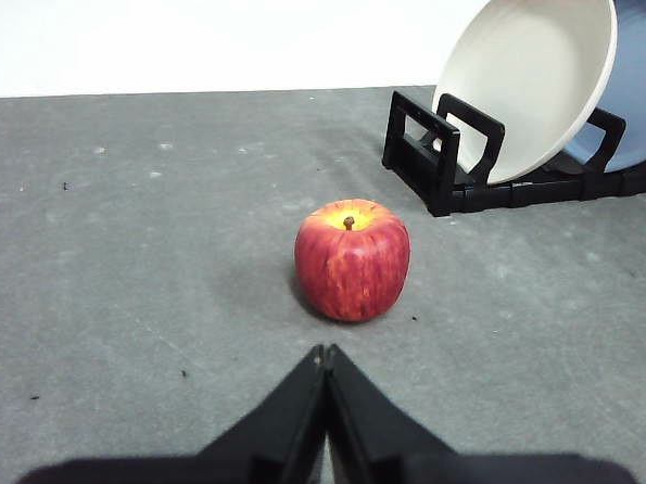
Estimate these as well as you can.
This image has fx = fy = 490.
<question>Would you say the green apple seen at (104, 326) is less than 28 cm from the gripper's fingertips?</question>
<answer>Green apple not visible.</answer>
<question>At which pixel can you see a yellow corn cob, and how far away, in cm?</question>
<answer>No yellow corn cob in view.</answer>
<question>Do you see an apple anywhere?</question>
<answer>Yep.</answer>
